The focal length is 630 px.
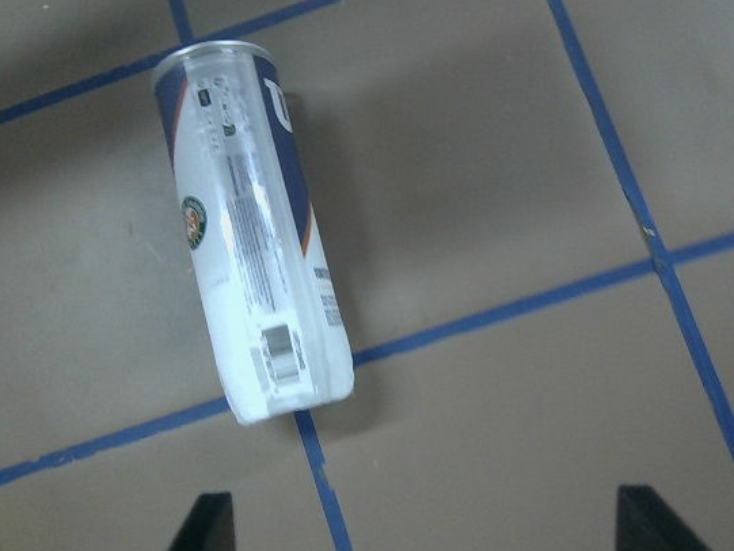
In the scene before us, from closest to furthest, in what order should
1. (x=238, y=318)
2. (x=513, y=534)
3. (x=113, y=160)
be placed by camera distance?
(x=238, y=318) → (x=513, y=534) → (x=113, y=160)

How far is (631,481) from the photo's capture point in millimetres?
364

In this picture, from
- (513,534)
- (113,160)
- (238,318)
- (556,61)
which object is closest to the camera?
(238,318)

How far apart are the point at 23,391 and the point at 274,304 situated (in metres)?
0.206

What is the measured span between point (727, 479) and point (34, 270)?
1.481ft

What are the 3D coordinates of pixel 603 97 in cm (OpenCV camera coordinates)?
(14.9, -11.2, 39.5)

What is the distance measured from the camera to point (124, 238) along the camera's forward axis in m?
0.420

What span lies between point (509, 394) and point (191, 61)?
265mm

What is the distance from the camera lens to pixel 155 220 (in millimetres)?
419

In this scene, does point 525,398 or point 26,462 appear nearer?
point 525,398

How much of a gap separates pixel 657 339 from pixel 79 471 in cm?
36.7

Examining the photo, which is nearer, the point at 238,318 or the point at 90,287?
the point at 238,318

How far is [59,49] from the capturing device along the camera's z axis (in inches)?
17.50

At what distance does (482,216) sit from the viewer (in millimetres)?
394

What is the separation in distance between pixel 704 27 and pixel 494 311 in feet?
0.732

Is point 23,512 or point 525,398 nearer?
point 525,398

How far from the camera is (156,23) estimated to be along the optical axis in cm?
43.9

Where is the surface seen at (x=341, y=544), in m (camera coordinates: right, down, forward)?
(-0.015, 0.162, 0.378)

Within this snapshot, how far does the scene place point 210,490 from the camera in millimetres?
391

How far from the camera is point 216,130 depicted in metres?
0.344

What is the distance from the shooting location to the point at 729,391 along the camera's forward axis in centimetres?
36.4

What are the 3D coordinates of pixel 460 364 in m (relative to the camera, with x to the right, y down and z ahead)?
(0.057, 0.054, 0.384)

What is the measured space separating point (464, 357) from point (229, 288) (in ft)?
0.486
